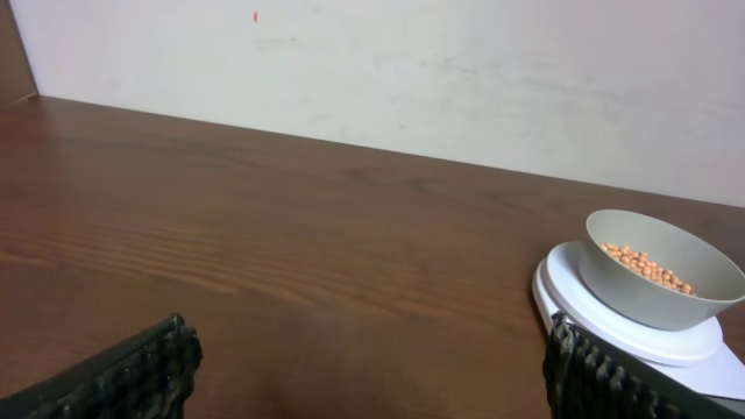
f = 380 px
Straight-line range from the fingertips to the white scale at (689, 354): 12.4 in.
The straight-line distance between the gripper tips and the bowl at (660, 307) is 10.8 in.
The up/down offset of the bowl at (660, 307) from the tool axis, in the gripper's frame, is 4.4 in down.
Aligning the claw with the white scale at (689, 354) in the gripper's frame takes 9.4 in right and 6.0 in down.
